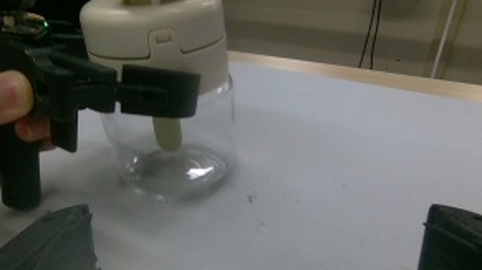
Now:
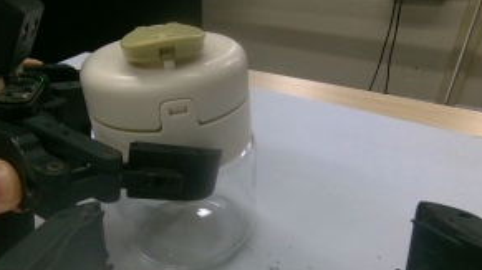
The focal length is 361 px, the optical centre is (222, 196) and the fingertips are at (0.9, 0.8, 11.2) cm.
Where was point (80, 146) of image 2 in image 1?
[80, 63]
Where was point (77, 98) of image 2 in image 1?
[75, 44]
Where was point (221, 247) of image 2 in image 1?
[204, 180]
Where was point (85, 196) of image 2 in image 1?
[85, 104]
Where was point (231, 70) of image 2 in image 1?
[207, 9]
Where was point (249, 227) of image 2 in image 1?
[230, 166]
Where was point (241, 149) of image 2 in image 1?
[217, 84]
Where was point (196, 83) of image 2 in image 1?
[178, 17]
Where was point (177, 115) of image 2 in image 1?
[163, 44]
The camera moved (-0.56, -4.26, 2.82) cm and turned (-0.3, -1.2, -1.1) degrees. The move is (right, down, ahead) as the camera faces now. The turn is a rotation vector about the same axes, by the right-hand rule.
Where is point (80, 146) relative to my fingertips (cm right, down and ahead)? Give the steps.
Same point in image 1: (80, 63)
Lens distortion: small
Corrected for the turn = (80, 63) rotated by (0.3, 1.2, 1.1) degrees = (91, 59)
Disparity in y = 59 - 146 = -87 px
Pixels from centre = 59 - 196 = -137 px
Depth = (focal length · move down - pixels from centre · move ahead) / disparity = (361 · (-4.26) - (-137) · 2.82) / (-87) = (-1537.86 - (-386.34)) / (-87) = -1151.52 / (-87) = 13.2 cm
Right of the camera = (x - centre x) · depth / focal length = (80 - 222) · 13.2 / 361 = -5.2 cm
Down from the camera = (y - centre y) · depth / focal length = (146 - 196) · 13.2 / 361 = -1.8 cm
Offset = (right, down, depth) - fingertips = (-5.2, -1.8, 13.2) - (0.9, 0.8, 11.2) = (-6.1, -2.6, 2.0) cm
Is that point where the fingertips would close? no
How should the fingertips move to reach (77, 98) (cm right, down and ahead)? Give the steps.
Same point in image 1: (75, 44)
Lens distortion: small
Corrected for the turn = (75, 44) rotated by (0.3, 1.2, 1.1) degrees = (86, 40)
Disparity in y = 40 - 98 = -58 px
Pixels from centre = 40 - 196 = -156 px
Depth = (focal length · move down - pixels from centre · move ahead) / disparity = (361 · (-4.26) - (-156) · 2.82) / (-58) = (-1537.86 - (-439.92)) / (-58) = -1097.94 / (-58) = 18.9 cm
Right of the camera = (x - centre x) · depth / focal length = (77 - 222) · 18.9 / 361 = -7.6 cm
Down from the camera = (y - centre y) · depth / focal length = (98 - 196) · 18.9 / 361 = -5.1 cm
Offset = (right, down, depth) - fingertips = (-7.6, -5.1, 18.9) - (0.9, 0.8, 11.2) = (-8.5, -5.9, 7.7) cm
Is that point where the fingertips would close? no
